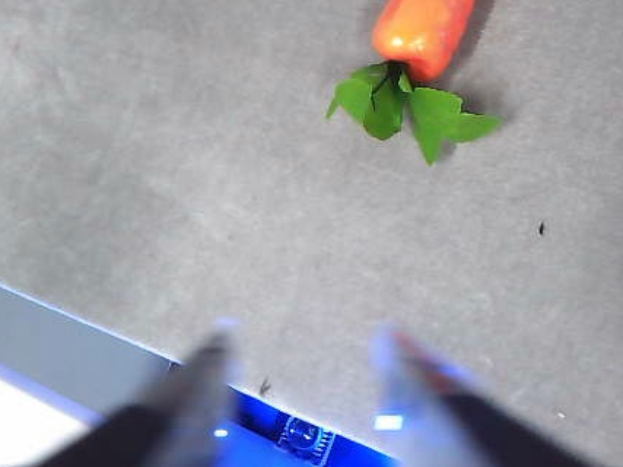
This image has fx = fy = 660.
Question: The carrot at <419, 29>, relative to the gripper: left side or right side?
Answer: Right

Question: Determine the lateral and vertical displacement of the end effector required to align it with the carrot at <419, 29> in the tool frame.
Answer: Right by 5.3 centimeters, then up by 4.2 centimeters

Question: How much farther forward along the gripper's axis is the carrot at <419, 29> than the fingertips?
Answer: Around 20.6 centimeters

